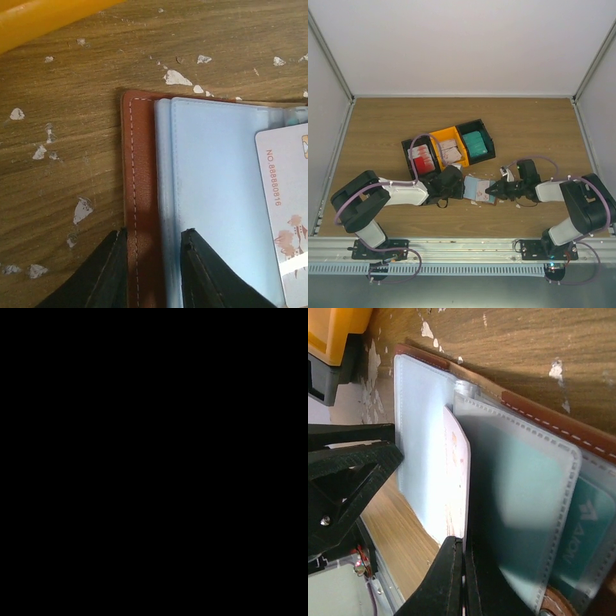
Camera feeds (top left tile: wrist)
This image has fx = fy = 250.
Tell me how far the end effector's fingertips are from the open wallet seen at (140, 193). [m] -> 0.021
